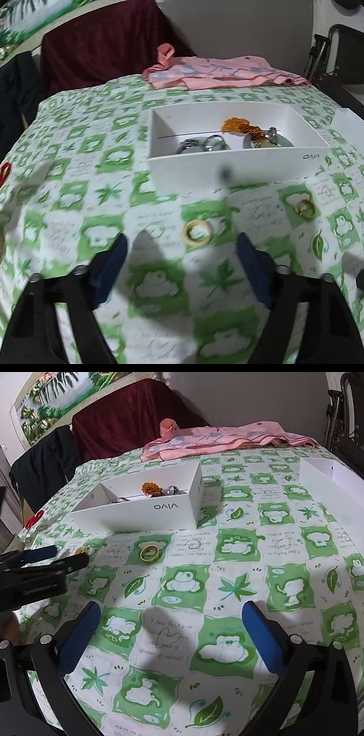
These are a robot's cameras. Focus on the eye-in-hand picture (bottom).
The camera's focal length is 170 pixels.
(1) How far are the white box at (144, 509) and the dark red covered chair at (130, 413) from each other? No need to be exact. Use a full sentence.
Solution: A string stretched from the white box at (144, 509) to the dark red covered chair at (130, 413) would measure 56 cm.
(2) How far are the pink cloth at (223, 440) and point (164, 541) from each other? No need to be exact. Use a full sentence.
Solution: A string stretched from the pink cloth at (223, 440) to point (164, 541) would measure 36 cm.
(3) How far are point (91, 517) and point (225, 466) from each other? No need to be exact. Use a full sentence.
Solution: A string stretched from point (91, 517) to point (225, 466) would measure 26 cm.
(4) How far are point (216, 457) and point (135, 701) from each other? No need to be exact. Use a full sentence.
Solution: A string stretched from point (216, 457) to point (135, 701) would measure 42 cm.
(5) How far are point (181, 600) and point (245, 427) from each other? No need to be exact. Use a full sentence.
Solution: A string stretched from point (181, 600) to point (245, 427) would measure 76 cm.
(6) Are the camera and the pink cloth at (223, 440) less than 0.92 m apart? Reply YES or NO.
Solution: YES
